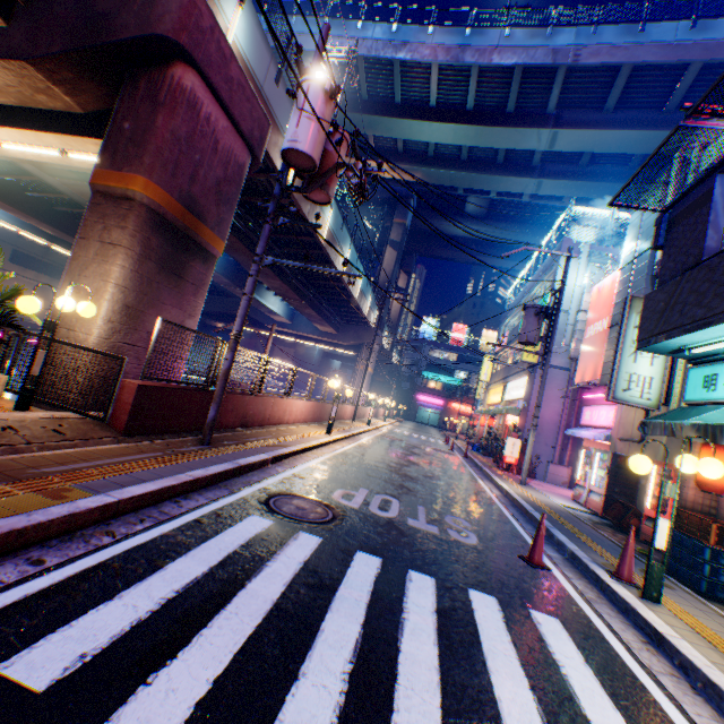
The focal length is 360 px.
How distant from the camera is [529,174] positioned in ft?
101

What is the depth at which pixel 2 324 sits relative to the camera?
587cm

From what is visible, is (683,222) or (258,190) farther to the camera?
(258,190)

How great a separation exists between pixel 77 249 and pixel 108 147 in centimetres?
231

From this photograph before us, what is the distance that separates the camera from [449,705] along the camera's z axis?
2596 mm

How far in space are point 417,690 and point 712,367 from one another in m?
7.82

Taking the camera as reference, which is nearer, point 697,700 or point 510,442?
point 697,700

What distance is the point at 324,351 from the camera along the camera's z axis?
53781 millimetres

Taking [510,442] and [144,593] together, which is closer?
[144,593]

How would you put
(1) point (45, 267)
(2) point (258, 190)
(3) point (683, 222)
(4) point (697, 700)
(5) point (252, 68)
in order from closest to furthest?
(4) point (697, 700) < (3) point (683, 222) < (5) point (252, 68) < (2) point (258, 190) < (1) point (45, 267)

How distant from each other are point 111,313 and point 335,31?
94.6 ft

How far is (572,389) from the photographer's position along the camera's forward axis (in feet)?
60.2

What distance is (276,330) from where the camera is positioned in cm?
4212

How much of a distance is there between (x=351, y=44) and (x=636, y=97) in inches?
757

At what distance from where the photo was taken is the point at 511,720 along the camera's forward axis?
261 cm

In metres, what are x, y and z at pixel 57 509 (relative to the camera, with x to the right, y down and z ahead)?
(-2.93, 1.42, 3.48)

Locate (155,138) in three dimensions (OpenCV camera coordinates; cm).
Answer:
(-440, -476, 771)

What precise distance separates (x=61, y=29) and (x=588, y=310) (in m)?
20.9

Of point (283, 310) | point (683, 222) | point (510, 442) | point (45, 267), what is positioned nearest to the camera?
point (683, 222)

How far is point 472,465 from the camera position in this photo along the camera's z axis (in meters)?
18.5

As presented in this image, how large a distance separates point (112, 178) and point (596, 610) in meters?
11.5

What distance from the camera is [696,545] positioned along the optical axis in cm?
627

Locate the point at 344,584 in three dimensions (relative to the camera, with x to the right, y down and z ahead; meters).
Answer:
(-0.19, 2.38, 3.88)
